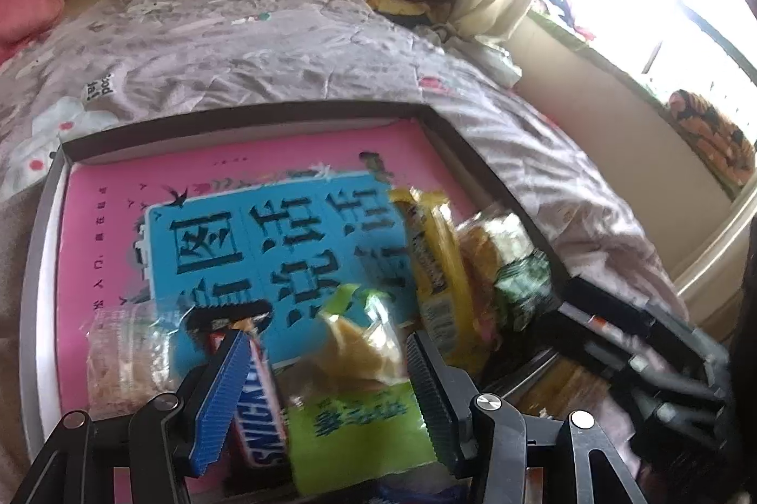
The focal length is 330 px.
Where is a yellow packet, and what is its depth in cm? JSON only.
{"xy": [435, 254], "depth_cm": 16.9}
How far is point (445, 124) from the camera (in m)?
0.261
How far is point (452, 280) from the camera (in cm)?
15.9
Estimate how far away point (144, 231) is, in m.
0.175
